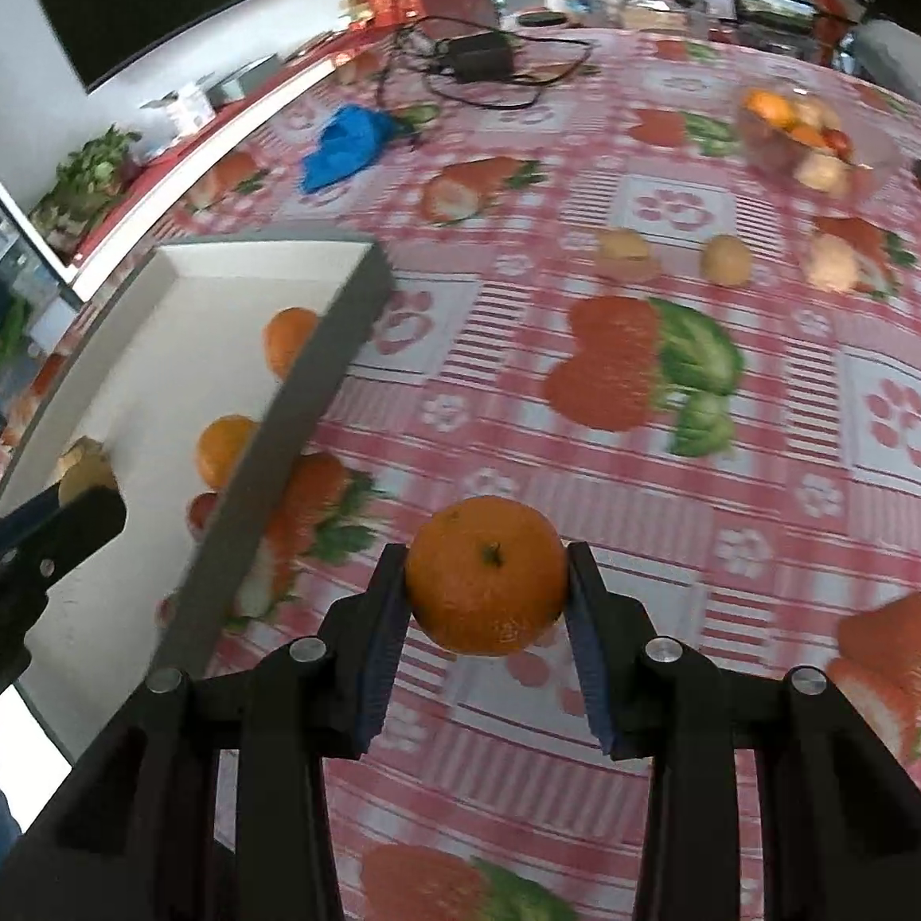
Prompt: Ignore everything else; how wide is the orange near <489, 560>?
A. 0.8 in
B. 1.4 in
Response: B.

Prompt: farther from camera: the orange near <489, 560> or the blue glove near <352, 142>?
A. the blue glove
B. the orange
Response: A.

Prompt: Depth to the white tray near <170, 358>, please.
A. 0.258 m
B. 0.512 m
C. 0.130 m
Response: A.

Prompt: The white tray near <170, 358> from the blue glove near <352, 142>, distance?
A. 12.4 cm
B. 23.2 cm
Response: B.

